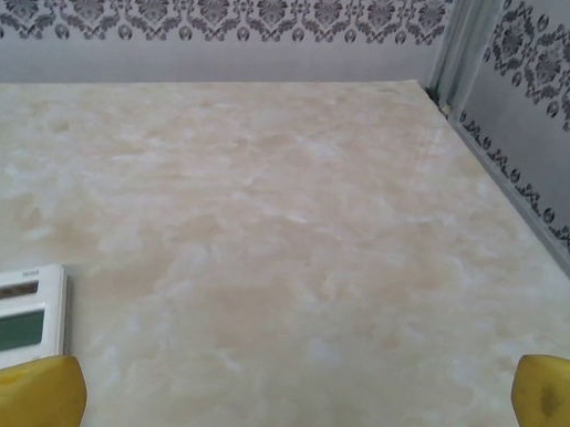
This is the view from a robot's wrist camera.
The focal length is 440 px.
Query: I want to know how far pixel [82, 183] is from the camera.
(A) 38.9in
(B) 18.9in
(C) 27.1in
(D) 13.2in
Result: D
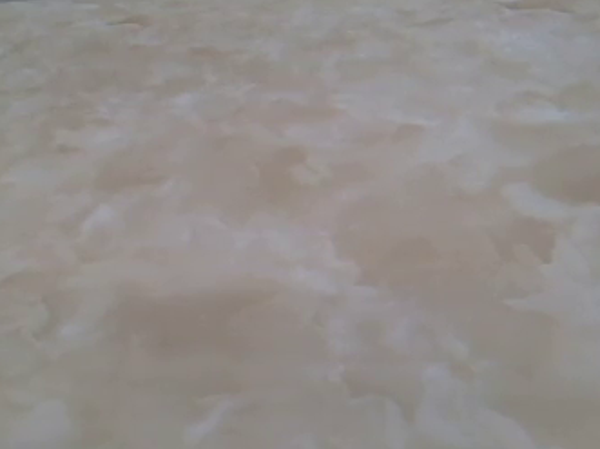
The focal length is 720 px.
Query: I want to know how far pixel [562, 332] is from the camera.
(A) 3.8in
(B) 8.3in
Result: B
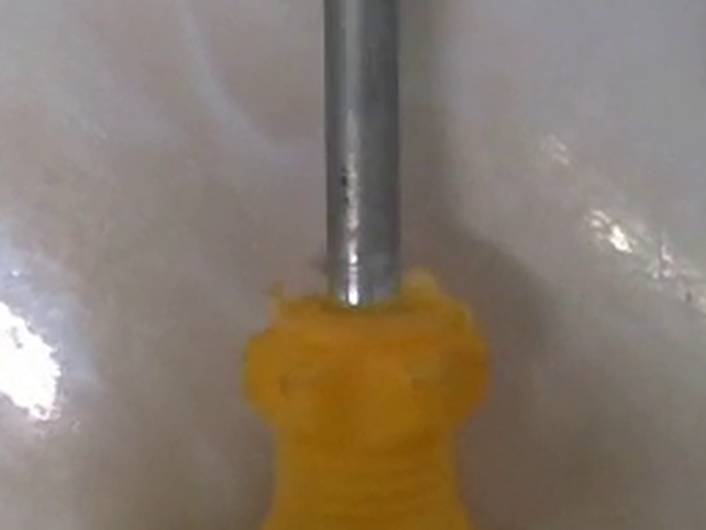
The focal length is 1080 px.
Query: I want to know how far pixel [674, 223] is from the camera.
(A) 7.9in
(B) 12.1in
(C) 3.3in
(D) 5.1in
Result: C
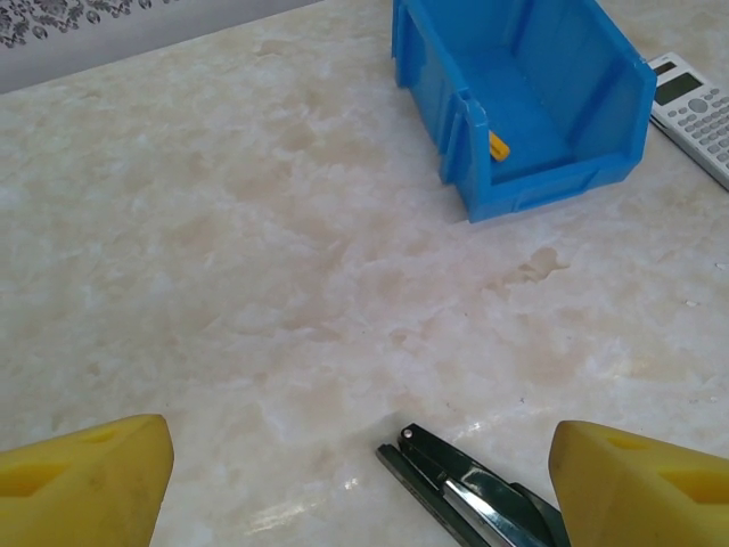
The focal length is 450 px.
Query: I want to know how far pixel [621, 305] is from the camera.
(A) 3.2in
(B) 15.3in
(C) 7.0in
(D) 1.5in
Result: B
